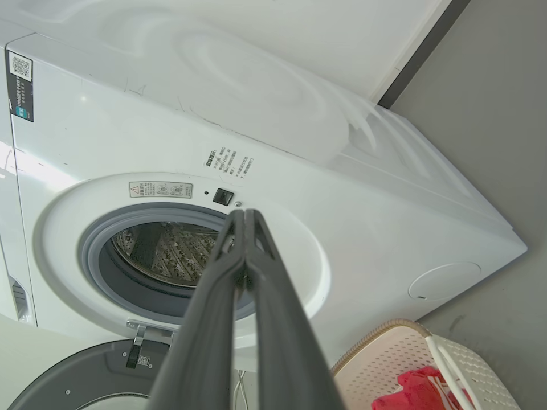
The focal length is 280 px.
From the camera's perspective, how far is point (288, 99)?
462mm

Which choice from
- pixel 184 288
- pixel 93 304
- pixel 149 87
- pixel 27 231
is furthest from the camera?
pixel 184 288

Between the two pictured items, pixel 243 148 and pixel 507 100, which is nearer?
pixel 243 148

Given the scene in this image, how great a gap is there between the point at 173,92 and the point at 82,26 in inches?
6.09

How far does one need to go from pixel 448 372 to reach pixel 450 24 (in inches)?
33.23

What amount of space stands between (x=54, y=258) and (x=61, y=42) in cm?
33.9

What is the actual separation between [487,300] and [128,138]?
2.009 ft

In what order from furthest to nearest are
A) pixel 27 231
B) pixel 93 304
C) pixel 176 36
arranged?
pixel 93 304
pixel 176 36
pixel 27 231

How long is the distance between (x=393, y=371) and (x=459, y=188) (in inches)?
14.49

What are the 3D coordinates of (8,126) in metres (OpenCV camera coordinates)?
(-0.280, -0.083, 0.260)

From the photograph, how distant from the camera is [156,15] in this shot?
48.4 centimetres

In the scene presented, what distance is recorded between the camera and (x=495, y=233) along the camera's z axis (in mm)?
439

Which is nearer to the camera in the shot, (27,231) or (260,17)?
(27,231)

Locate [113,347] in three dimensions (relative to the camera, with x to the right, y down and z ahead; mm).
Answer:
(-329, 294, 541)

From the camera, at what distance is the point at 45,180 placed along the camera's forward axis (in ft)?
1.001

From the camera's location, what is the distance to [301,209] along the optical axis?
0.362 metres

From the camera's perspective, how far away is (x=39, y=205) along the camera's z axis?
33.1cm

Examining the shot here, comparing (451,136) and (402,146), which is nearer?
(402,146)

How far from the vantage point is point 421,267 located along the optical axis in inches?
18.21

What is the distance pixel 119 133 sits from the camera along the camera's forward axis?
10.79 inches

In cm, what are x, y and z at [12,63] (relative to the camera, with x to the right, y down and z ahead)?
(-23.8, -13.0, 22.2)

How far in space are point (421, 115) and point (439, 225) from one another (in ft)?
1.667

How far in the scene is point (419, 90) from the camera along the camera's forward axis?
2.736ft
